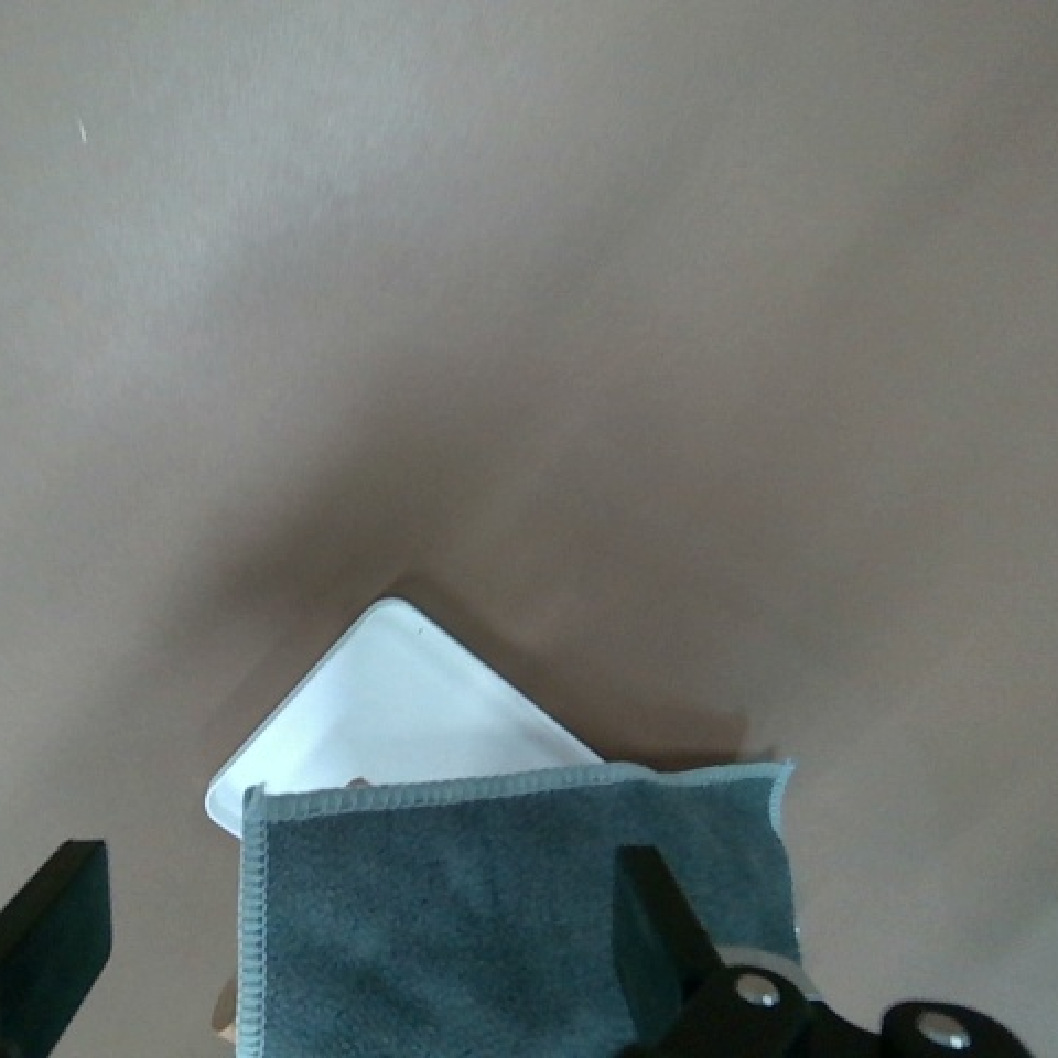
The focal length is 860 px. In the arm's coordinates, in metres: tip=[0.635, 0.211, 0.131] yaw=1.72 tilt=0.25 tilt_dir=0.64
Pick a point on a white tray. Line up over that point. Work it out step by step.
White tray: pixel (400, 704)
Where the gripper would land: (338, 589)
Offset right in the picture: about 0.020 m
Offset up in the picture: about -0.043 m
Picture right, in the arm's axes = (cos(yaw), sin(yaw)) = (cos(1.72), sin(1.72)) = (-0.149, 0.989)
Picture up, in the arm's axes = (-sin(yaw), cos(yaw)) = (-0.989, -0.149)
Move = offset right * picture right + offset up * picture up = 0.020 * (-0.149, 0.989) + (-0.043) * (-0.989, -0.149) = (0.040, 0.026) m
Goal = tip + move = (0.635, 0.211) + (0.040, 0.026) = (0.675, 0.237) m
Length of the move = sqrt(0.040^2 + 0.026^2) = 0.048 m
Lined up already (within 0.02 m)? 0.048 >= 0.02, so no
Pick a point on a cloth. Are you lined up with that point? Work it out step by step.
Cloth: pixel (424, 915)
Where the gripper would land: (338, 589)
Offset right in the picture: about 0.014 m
Offset up in the picture: about -0.039 m
Picture right, in the arm's axes = (cos(yaw), sin(yaw)) = (cos(1.72), sin(1.72)) = (-0.149, 0.989)
Picture up, in the arm's axes = (-sin(yaw), cos(yaw)) = (-0.989, -0.149)
Move = offset right * picture right + offset up * picture up = 0.014 * (-0.149, 0.989) + (-0.039) * (-0.989, -0.149) = (0.036, 0.020) m
Goal = tip + move = (0.635, 0.211) + (0.036, 0.020) = (0.671, 0.231) m
Length of the move = sqrt(0.036^2 + 0.020^2) = 0.041 m
Lined up (within 0.02 m)? 0.041 >= 0.02, so no
